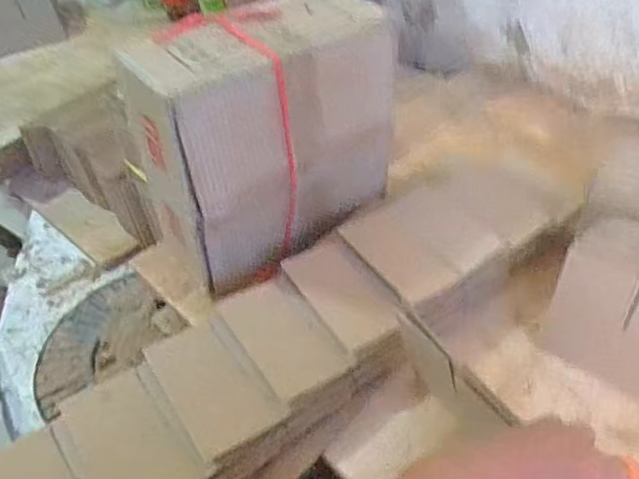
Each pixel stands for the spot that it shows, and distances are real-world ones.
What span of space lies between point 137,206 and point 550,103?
685 millimetres

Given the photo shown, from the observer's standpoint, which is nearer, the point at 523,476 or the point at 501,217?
the point at 523,476

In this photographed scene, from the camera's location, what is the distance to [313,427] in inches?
21.99

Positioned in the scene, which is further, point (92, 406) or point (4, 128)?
point (4, 128)

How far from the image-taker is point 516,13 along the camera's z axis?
98.1 centimetres

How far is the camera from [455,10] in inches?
41.76

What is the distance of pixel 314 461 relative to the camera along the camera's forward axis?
1.828 feet

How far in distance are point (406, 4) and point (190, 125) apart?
74.6 centimetres

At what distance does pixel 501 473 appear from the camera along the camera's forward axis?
0.348 meters

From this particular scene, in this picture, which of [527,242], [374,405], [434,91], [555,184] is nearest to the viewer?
[374,405]

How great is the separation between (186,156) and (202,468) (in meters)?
0.278

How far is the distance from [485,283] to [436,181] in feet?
0.585

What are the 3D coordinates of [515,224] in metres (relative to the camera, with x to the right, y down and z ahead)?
(0.229, -0.017, 0.673)

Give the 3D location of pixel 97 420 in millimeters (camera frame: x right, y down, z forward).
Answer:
(-195, 160, 523)

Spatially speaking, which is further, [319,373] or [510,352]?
[510,352]

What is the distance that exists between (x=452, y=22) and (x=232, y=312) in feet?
2.457

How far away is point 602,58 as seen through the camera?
904 millimetres

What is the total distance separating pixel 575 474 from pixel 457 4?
90.7cm

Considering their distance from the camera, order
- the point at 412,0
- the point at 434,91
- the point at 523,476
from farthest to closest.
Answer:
the point at 412,0 → the point at 434,91 → the point at 523,476

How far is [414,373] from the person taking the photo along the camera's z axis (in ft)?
1.940

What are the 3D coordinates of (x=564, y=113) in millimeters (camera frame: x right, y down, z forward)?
(405, -208, 954)

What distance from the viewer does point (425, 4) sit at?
1.100 meters

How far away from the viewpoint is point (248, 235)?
65.6 cm
